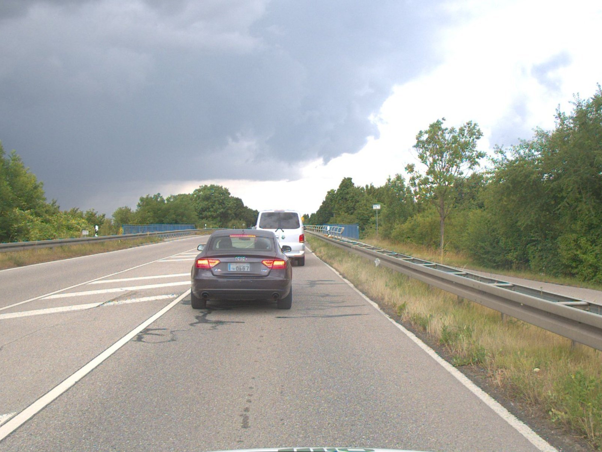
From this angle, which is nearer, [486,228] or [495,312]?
[495,312]

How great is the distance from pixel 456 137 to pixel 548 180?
10.5 metres

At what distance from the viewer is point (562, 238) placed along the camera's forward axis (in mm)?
18087

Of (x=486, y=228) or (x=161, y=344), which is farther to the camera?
(x=486, y=228)

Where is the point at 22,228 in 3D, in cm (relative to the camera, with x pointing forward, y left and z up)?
(2816, 1298, -12)

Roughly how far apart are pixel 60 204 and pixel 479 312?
120ft

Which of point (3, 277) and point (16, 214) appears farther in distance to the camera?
point (16, 214)

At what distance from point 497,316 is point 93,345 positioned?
17.4 ft

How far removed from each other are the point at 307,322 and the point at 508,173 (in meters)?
11.5

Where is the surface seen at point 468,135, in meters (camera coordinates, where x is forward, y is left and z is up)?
(28.38, -7.80, 4.03)

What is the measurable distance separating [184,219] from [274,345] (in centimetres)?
6968

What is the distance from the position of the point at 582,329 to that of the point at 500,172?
44.1ft

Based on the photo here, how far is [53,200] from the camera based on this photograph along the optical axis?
3910 cm

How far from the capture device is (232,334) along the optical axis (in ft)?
27.6

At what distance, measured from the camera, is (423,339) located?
8.24 m

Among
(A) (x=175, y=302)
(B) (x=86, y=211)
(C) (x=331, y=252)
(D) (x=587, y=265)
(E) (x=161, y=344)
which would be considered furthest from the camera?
(B) (x=86, y=211)

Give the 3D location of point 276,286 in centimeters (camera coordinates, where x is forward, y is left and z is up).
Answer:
(1020, 42, -97)

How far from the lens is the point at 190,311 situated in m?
10.6

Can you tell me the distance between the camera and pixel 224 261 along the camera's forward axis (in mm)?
9999

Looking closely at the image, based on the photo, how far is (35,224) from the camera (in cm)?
2878

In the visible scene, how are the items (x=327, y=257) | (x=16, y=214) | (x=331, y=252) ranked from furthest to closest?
1. (x=16, y=214)
2. (x=331, y=252)
3. (x=327, y=257)

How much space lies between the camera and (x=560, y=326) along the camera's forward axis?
19.6 ft

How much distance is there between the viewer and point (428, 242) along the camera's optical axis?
110 ft
